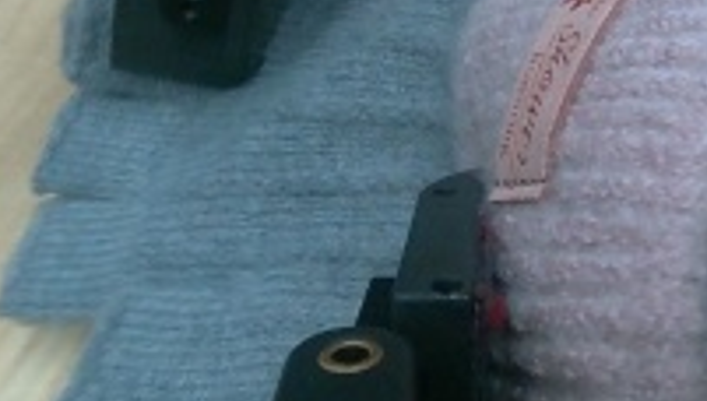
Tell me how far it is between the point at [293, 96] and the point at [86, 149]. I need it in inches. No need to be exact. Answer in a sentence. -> The point at [293, 96] and the point at [86, 149] are 2 inches apart.
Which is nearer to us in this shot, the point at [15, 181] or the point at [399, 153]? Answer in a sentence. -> The nearer to the camera, of the point at [15, 181] and the point at [399, 153], is the point at [399, 153].
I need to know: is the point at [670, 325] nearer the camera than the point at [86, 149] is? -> yes
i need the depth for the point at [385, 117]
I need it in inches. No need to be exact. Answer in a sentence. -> Relative to the camera, the point at [385, 117] sits at a depth of 5 inches.
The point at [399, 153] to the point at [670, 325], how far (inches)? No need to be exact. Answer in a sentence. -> Measured point to point, the point at [399, 153] and the point at [670, 325] are 3 inches apart.
